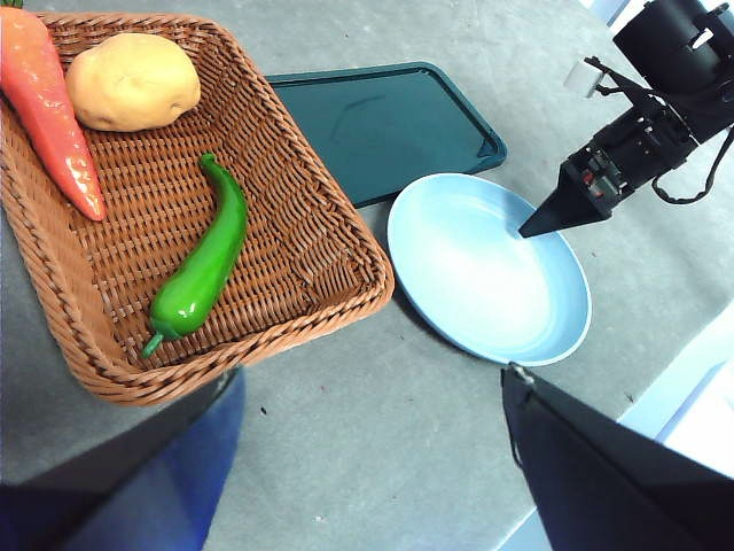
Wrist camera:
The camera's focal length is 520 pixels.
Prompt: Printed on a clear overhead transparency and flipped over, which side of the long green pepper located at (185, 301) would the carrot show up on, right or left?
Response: right

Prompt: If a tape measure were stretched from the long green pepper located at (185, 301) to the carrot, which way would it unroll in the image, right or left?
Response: left

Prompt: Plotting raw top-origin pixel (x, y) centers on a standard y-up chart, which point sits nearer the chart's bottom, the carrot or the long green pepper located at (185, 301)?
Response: the carrot

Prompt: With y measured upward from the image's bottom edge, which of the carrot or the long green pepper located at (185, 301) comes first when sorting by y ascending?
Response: the long green pepper

